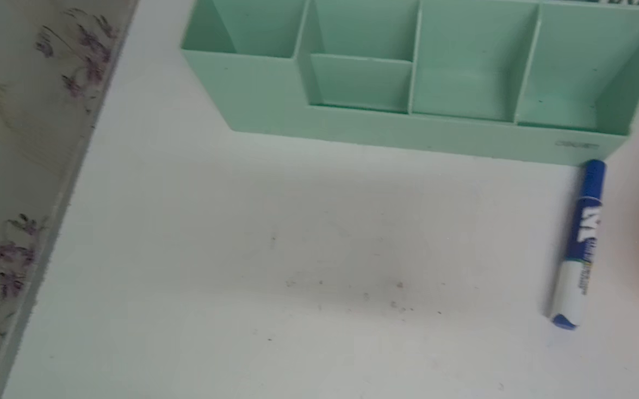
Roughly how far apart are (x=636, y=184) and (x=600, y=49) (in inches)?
4.05

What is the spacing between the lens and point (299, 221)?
302 mm

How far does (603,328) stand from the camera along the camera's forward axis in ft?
0.754

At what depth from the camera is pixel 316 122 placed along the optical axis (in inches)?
12.06

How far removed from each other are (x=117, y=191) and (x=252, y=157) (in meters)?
0.122

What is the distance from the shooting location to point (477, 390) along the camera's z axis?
23.1 cm

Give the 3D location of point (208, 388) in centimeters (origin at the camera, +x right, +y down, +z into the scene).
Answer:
(-7.9, 12.9, 26.5)

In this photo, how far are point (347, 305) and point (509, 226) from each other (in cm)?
13.8

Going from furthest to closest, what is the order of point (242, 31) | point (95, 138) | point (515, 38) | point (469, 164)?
point (95, 138)
point (242, 31)
point (469, 164)
point (515, 38)

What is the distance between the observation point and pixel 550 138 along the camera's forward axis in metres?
0.259

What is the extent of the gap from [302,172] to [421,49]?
5.25 inches

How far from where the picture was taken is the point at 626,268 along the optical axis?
9.50 inches

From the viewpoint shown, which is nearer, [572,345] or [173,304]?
[572,345]

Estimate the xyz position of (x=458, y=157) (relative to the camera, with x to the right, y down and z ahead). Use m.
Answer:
(0.117, -0.032, 0.298)

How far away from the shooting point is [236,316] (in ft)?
0.926

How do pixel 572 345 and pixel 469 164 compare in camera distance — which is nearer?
pixel 572 345

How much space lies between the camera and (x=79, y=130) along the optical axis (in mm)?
441

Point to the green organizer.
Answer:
[414, 88]
